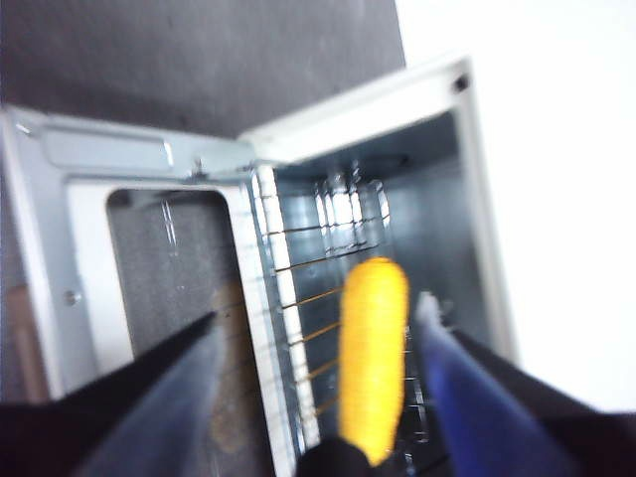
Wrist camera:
Robot, is the corn under 10 inches from your finger tips?

Yes.

